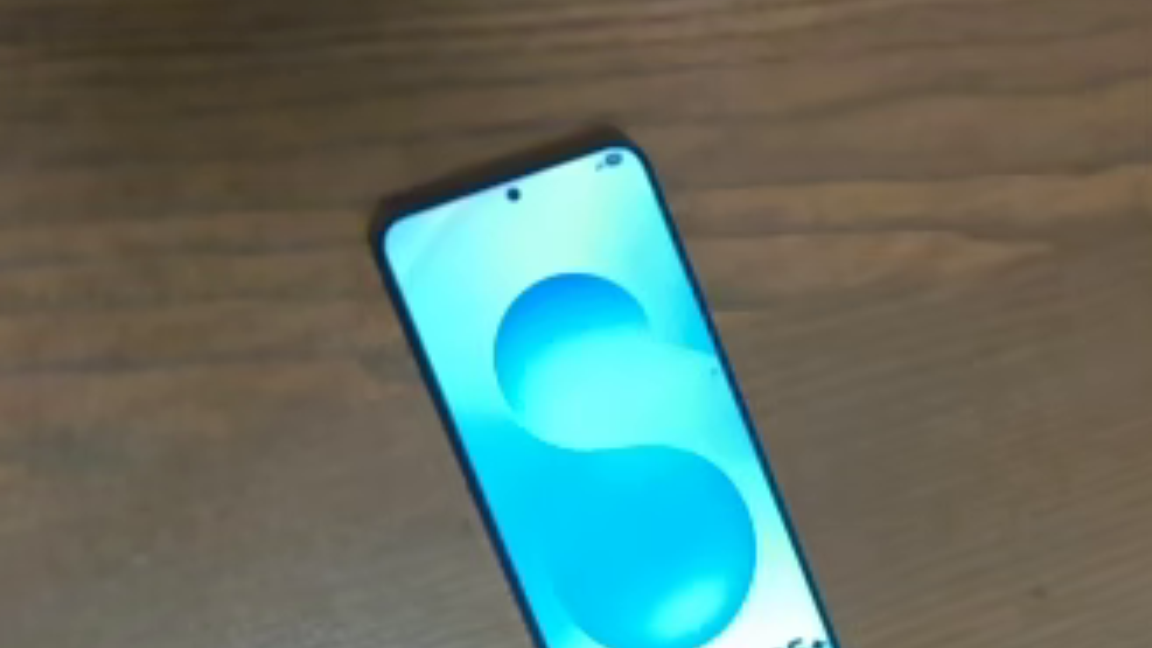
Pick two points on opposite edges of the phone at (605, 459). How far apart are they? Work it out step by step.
True span ~ 7.4 cm
Edge pixels: (481, 509), (741, 405)
Span in pixels = sqrt((741 - 481)**2 + (509 - 405)**2) = 280 px
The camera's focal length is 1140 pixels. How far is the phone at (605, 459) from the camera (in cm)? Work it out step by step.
Depth = focal length * true span / span in pixels = 1140 * 7.4 / 280 = 30.1 cm
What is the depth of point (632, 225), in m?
0.295
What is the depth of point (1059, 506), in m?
0.344
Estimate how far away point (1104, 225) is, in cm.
35.5
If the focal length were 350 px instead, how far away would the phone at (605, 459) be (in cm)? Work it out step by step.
Depth = focal length * true span / span in pixels = 350 * 7.4 / 280 = 9.2 cm
